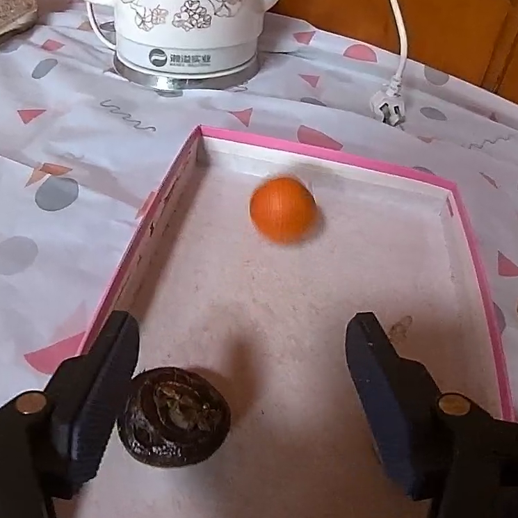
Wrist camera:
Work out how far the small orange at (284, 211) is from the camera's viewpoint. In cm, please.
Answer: 22.7 cm.
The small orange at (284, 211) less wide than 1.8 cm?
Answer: Nope.
